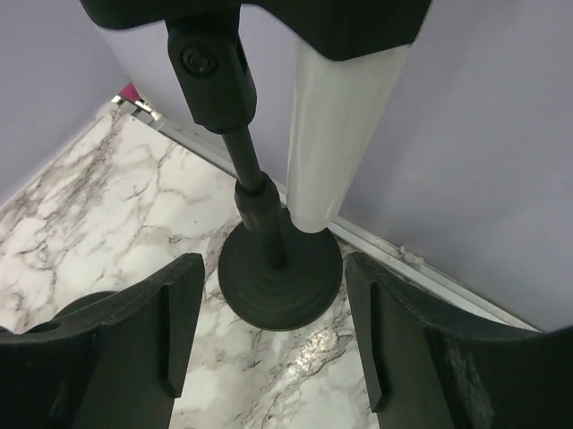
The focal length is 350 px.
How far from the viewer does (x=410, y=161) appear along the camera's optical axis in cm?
23.9

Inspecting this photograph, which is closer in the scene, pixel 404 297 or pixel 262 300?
pixel 404 297

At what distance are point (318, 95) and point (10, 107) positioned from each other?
0.374m

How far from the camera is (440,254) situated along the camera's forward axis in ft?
1.005

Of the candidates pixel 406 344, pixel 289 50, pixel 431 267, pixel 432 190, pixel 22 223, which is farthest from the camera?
pixel 22 223

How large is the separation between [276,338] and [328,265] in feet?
0.244

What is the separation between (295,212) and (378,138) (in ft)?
0.300

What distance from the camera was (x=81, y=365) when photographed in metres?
0.063

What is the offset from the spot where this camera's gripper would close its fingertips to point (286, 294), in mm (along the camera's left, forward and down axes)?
(-4, 144, 45)

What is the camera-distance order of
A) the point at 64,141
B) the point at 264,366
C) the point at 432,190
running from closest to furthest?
the point at 432,190 → the point at 264,366 → the point at 64,141

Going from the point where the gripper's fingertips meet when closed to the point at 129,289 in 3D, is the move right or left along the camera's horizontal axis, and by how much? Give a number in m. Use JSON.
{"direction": "left", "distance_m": 0.041}

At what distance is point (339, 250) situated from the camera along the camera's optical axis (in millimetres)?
307

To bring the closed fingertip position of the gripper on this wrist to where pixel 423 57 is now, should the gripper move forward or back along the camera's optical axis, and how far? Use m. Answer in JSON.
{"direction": "forward", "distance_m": 0.024}

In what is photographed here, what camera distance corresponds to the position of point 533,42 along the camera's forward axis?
0.139 m

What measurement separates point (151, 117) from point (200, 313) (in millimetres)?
246

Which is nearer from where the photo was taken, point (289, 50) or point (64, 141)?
point (289, 50)

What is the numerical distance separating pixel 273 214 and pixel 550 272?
199 mm

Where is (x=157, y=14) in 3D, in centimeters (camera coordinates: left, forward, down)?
(3.1, 8.1, -4.7)

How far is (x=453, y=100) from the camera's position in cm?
18.2

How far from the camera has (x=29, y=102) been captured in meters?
0.352

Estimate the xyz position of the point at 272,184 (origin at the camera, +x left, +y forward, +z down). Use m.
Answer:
(0.009, 0.186, -0.017)

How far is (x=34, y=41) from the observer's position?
33.0 centimetres

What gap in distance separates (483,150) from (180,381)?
190 millimetres

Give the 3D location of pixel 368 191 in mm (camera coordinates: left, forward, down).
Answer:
(-68, 300, -21)

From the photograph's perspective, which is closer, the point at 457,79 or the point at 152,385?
the point at 152,385

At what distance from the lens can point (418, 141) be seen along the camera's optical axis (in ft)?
0.721

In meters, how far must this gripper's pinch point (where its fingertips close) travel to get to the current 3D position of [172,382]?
0.060
